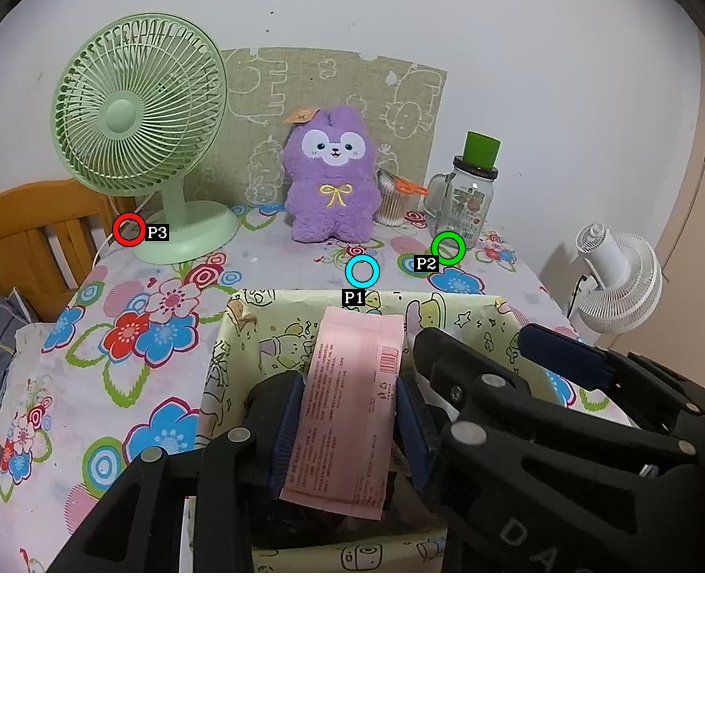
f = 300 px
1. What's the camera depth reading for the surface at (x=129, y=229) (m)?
0.408 m
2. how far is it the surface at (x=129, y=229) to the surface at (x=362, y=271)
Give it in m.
0.411 m
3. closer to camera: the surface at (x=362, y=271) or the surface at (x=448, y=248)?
the surface at (x=362, y=271)
